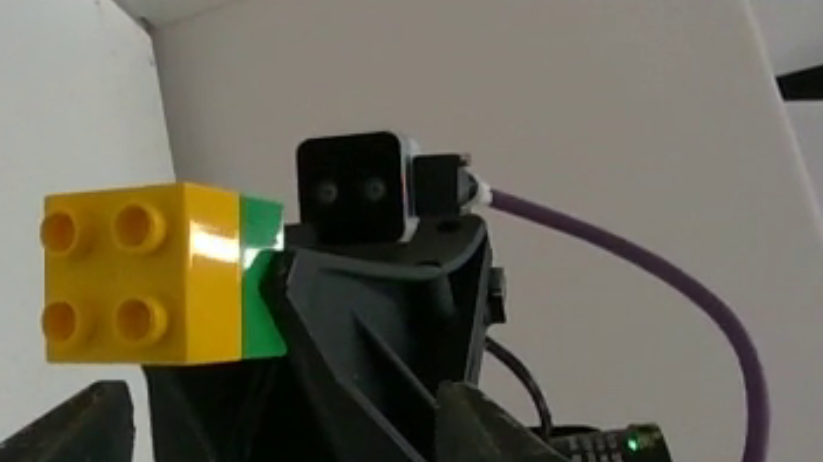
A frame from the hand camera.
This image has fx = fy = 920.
> If the camera wanted to lean toward the yellow brick at [141, 261], which way would it lean, right or left?
Left.
> The green brick at [261, 214] gets reached by a sideways scan starting at the image centre if the scan goes which way, right or left?
Left.
